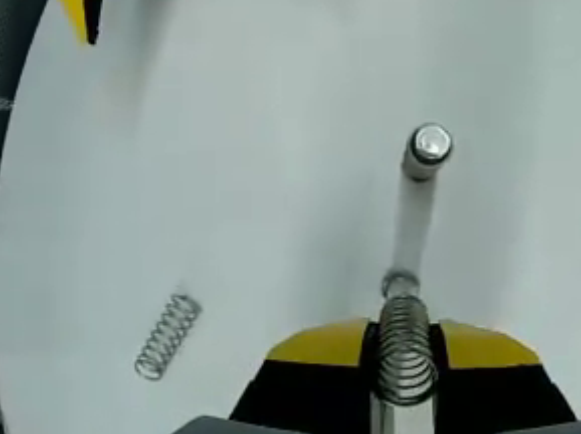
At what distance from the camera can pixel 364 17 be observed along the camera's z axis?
19.3 cm

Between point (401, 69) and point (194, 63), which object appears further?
point (194, 63)

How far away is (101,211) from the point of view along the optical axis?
0.224 meters

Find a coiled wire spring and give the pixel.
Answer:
[403, 356]

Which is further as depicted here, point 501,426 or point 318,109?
point 318,109

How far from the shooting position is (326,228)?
196 millimetres

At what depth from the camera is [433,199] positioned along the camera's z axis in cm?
18.5

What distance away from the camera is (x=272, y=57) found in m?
0.203

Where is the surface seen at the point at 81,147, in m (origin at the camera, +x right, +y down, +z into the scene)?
(-0.125, -0.034, 0.228)

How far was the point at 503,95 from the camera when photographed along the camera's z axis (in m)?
0.177

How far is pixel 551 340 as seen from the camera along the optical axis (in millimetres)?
172

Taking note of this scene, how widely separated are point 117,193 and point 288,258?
0.331 feet

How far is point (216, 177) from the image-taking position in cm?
20.8

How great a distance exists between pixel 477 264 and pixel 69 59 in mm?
263

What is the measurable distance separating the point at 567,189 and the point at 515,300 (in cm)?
5.9

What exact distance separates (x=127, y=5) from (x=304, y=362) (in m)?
0.230

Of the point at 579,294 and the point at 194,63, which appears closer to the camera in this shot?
the point at 579,294

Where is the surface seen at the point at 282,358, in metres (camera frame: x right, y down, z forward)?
(-0.003, 0.033, 0.095)
